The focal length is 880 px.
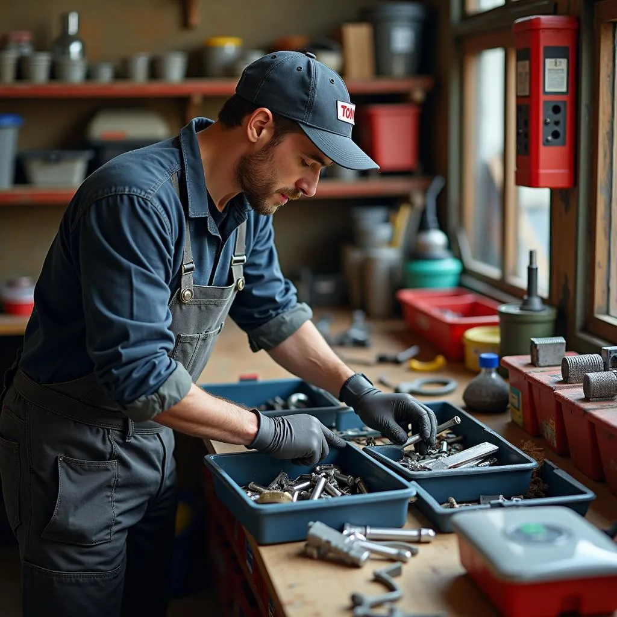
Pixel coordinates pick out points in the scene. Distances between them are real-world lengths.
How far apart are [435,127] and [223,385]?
1936mm

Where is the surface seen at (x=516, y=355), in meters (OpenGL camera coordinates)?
(0.63, -0.14, -2.65)

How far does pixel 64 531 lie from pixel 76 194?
78 cm

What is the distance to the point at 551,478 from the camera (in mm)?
1945

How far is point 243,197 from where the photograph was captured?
2135 mm

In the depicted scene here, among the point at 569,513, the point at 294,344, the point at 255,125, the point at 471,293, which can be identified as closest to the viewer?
the point at 569,513

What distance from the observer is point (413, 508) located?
189 centimetres

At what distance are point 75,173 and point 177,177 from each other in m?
1.99

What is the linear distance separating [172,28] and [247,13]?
1.17 ft

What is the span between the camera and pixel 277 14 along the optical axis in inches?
163

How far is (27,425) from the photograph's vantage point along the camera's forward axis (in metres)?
2.11

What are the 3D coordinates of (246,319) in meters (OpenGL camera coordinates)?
(-0.17, -0.03, -2.48)

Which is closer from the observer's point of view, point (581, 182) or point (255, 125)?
point (255, 125)

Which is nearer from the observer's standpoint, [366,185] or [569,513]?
[569,513]

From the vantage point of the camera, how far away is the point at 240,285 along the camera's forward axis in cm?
226

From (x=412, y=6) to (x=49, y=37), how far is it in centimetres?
164

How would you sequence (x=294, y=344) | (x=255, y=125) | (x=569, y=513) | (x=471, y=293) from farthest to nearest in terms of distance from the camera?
(x=471, y=293), (x=294, y=344), (x=255, y=125), (x=569, y=513)

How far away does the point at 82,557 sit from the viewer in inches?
82.4

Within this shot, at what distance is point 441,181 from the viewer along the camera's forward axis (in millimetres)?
3961

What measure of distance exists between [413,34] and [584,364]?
2207 millimetres

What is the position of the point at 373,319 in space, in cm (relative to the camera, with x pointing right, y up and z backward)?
(29, -5, -389)

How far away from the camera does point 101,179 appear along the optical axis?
186 centimetres

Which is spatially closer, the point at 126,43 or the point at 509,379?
the point at 509,379
